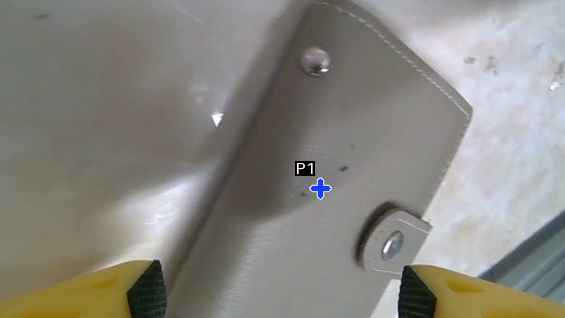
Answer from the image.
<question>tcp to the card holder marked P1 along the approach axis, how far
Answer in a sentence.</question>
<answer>The remaining forward travel before the fingers are even with the card holder marked P1 is 2.8 cm.</answer>
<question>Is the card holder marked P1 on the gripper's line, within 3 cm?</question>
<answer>yes</answer>
